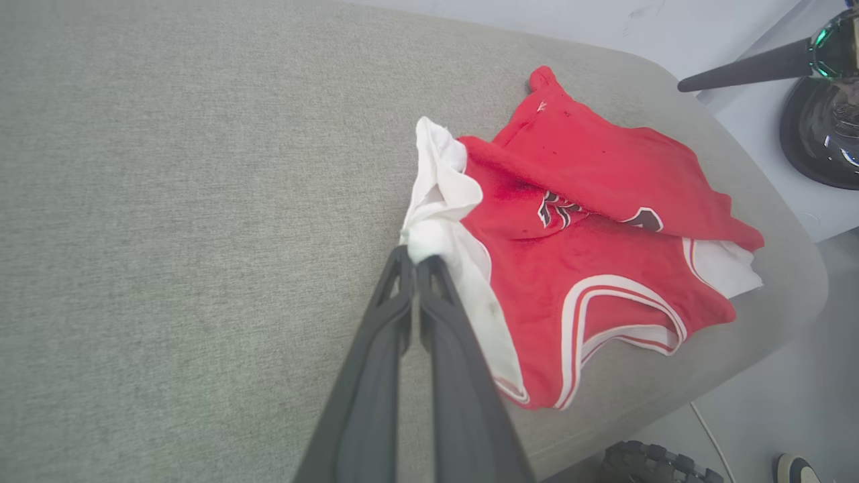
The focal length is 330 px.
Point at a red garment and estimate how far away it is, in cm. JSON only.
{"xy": [598, 190], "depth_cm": 27.0}
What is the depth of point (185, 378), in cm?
16.4
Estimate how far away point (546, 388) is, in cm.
21.0
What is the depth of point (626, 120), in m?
0.409
